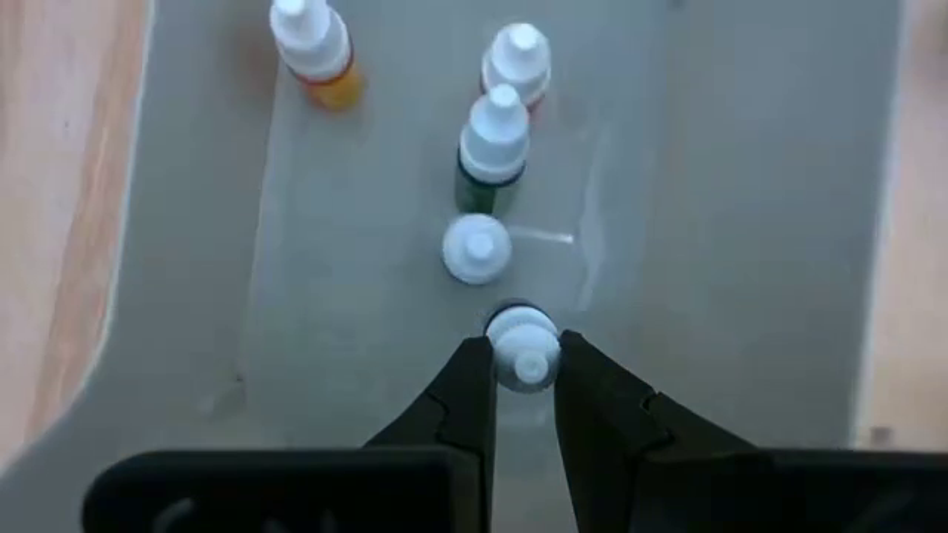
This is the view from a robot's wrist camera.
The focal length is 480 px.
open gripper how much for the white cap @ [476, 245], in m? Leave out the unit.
0.018
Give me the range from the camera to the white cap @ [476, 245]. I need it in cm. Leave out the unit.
12.5
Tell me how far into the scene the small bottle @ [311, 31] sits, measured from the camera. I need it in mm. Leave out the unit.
115
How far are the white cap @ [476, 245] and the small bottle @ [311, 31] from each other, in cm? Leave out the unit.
6.5
